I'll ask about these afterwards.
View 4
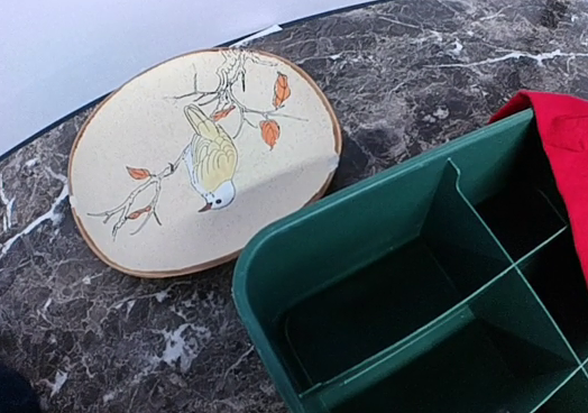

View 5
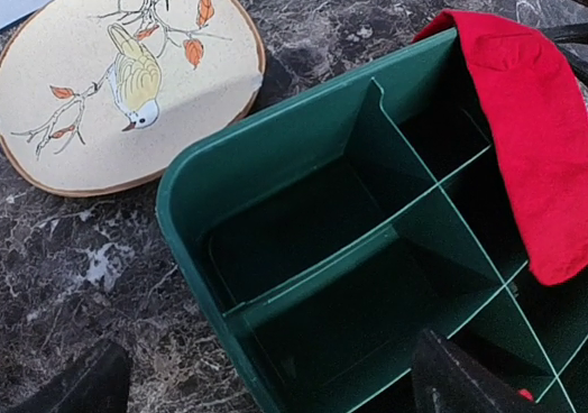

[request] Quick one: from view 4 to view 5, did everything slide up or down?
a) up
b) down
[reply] a
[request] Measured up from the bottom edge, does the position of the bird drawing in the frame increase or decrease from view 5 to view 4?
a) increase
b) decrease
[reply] b
